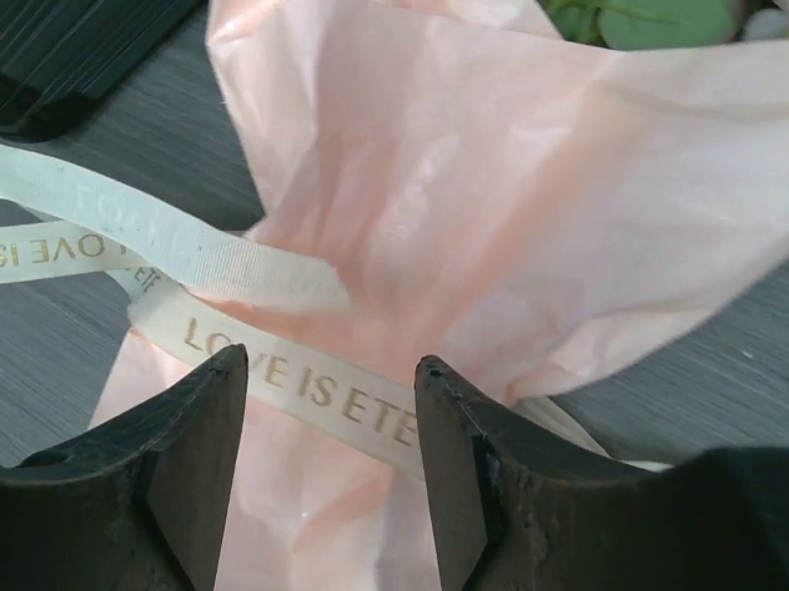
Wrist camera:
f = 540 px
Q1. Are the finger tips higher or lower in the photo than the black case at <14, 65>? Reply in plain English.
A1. In the photo, the finger tips appear lower than the black case at <14, 65>.

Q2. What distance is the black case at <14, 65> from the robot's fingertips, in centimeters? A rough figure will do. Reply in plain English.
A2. The separation between the fingertips and the black case at <14, 65> measures 21cm.

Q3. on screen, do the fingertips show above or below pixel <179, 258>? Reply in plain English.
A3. The fingertips appear below pixel <179, 258> in the photo.

